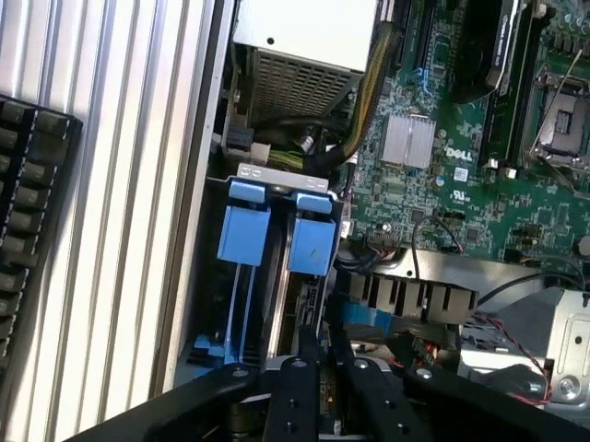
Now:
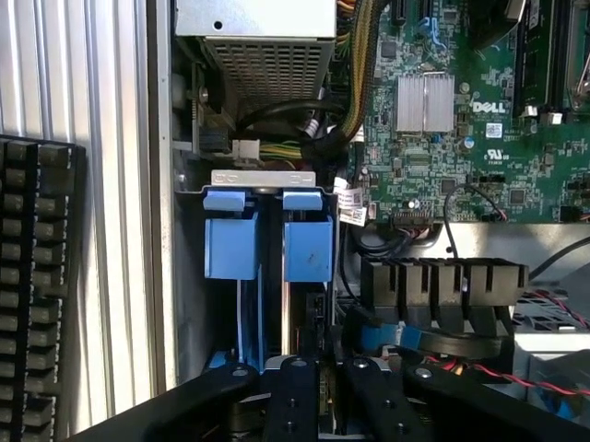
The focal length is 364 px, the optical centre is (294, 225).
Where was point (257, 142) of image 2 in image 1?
[268, 146]
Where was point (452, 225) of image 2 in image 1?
[416, 250]
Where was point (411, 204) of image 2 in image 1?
[384, 227]
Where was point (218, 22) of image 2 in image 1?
[271, 38]
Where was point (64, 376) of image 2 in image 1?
[14, 350]
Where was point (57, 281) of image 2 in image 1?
[29, 250]
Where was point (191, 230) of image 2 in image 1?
[208, 214]
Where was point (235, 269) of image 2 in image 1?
[244, 254]
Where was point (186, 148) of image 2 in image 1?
[216, 140]
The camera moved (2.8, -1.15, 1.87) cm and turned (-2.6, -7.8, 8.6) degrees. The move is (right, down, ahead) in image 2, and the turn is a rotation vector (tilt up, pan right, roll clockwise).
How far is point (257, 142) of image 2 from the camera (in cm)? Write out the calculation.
In image 1: (268, 146)
Lens distortion: small
Corrected for the turn = (268, 146) rotated by (2.6, 7.8, -8.6) degrees = (305, 130)
Shift in x = 305 − 257 = 48 px
Pixels from centre = 305 − 294 = 11 px
Depth = (focal length × move right − pixels from centre × move ahead) ÷ shift = (364 × 2.8 − 11 × 1.87) ÷ 48 = (1019.2 − 20.57) ÷ 48 = 998.63 ÷ 48 = 20.8 cm
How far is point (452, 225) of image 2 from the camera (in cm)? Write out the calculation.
In image 1: (416, 250)
Lens distortion: small
Corrected for the turn = (416, 250) rotated by (2.6, 7.8, -8.6) degrees = (475, 211)
Shift in x = 475 − 452 = 23 px
Pixels from centre = 475 − 294 = 181 px
Depth = (focal length × move right − pixels from centre × move ahead) ÷ shift = (364 × 2.8 − 181 × 1.87) ÷ 23 = (1019.2 − 338.47) ÷ 23 = 680.73 ÷ 23 = 29.6 cm
